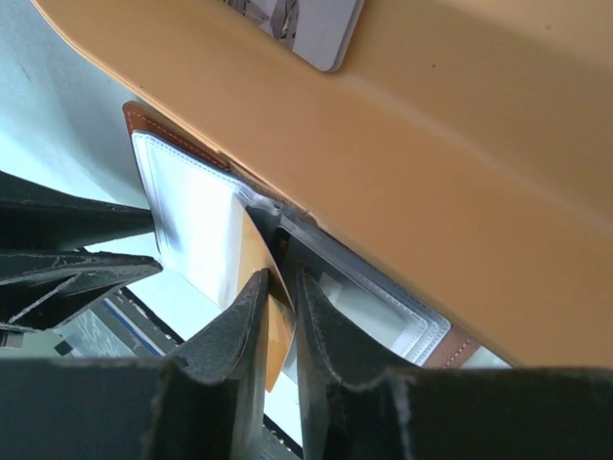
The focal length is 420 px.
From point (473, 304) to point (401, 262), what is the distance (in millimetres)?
13

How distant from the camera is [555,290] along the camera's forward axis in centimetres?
7.3

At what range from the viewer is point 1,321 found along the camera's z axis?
0.637 ft

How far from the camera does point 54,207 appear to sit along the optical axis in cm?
18.9

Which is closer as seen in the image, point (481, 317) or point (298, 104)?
point (481, 317)

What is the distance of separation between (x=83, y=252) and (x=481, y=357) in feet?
0.552

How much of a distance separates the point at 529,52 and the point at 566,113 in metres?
0.014

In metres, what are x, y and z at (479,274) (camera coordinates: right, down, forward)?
(0.029, 0.008, 0.072)

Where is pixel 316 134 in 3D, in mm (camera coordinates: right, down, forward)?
(2, -20, 88)

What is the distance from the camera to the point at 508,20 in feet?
0.255

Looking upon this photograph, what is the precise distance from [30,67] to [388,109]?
0.744ft

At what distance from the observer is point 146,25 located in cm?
10.3

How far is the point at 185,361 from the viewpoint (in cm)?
7.2

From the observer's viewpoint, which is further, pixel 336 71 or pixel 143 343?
pixel 143 343

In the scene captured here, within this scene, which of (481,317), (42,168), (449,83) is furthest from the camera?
(42,168)

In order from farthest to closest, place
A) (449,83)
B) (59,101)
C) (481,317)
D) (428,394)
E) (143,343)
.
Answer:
(143,343)
(59,101)
(449,83)
(481,317)
(428,394)

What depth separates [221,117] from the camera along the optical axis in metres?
0.086

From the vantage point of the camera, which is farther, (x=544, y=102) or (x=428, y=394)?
(x=544, y=102)

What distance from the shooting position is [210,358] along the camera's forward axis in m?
0.073

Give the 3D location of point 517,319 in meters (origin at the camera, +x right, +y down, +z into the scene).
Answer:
(0.033, 0.014, 0.068)

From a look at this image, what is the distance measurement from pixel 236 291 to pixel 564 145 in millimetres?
144

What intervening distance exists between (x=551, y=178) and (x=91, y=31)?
0.108 meters

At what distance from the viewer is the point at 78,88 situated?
0.667 ft
